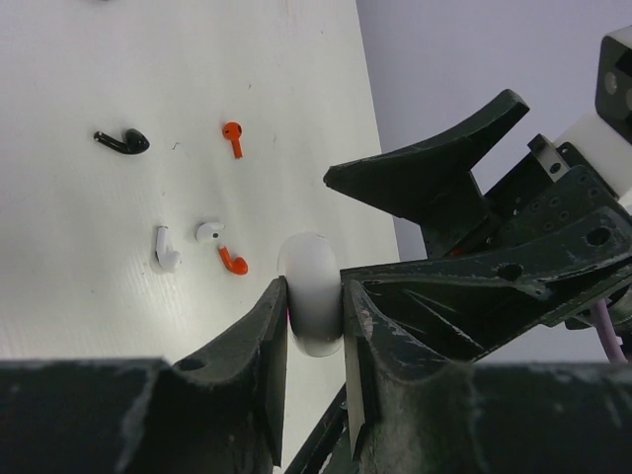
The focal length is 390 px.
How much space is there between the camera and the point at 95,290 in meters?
0.22

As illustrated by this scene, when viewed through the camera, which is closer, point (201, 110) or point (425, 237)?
point (425, 237)

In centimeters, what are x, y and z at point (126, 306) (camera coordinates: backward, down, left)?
(-23.3, 4.3, 11.9)

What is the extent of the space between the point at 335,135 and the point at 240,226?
26.2 cm

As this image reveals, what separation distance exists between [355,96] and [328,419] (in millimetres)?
488

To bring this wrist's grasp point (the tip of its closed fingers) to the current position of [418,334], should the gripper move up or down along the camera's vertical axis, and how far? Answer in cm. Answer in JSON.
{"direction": "down", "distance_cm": 2.9}

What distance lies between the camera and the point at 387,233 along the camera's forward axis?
0.72 m

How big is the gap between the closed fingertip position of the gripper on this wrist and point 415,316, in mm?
60

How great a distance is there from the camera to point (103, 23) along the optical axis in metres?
0.24

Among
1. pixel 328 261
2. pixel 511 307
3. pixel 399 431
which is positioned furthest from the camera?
pixel 511 307

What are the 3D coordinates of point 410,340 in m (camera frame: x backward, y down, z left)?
(-0.090, 0.024, -0.021)

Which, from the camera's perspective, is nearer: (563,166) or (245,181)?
(563,166)

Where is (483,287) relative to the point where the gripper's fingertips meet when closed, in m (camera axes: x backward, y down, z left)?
(-0.019, 0.003, -0.073)

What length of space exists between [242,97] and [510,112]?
0.784 ft

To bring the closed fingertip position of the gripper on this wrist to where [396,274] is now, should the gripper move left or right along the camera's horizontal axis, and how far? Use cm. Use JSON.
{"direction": "right", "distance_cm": 3.5}

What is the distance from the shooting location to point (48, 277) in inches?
7.72

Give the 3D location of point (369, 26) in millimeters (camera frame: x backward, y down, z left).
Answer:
(-739, -406, -92)

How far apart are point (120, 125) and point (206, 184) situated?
0.08 metres

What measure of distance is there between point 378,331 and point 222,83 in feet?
1.00

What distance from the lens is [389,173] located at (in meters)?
0.24

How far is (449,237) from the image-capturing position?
238mm

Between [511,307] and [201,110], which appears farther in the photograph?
[201,110]

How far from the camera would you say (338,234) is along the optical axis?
20.48 inches

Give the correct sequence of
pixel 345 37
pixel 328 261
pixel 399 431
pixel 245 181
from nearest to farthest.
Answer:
pixel 399 431
pixel 328 261
pixel 245 181
pixel 345 37

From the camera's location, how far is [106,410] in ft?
0.10

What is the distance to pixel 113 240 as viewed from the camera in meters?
0.23

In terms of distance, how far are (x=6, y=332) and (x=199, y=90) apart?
0.21 meters
